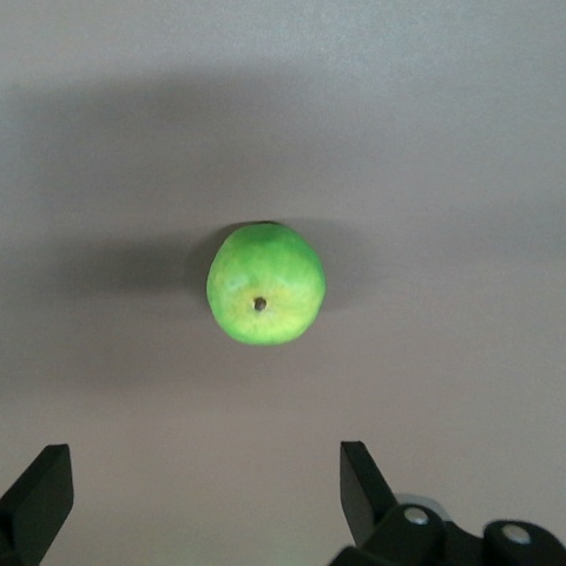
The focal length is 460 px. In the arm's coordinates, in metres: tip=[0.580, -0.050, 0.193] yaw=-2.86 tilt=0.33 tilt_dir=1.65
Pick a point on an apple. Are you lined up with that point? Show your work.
Apple: pixel (265, 284)
Spot straight below the gripper: (231, 288)
Error right in the picture: about 0.022 m
Error up in the picture: about 0.004 m
Picture right, in the arm's axes = (cos(yaw), sin(yaw)) = (cos(-2.86), sin(-2.86)) = (-0.961, -0.278)
Picture up, in the arm's axes = (-sin(yaw), cos(yaw)) = (0.278, -0.961)
Move = error right * picture right + error up * picture up = 0.022 * (-0.961, -0.278) + 0.004 * (0.278, -0.961) = (-0.020, -0.010) m
Target = tip + move = (0.580, -0.050) + (-0.020, -0.010) = (0.560, -0.060) m
Length of the move = sqrt((-0.020)^2 + (-0.010)^2) = 0.022 m
Lined up (within 0.02 m)? 0.022 >= 0.02, so no
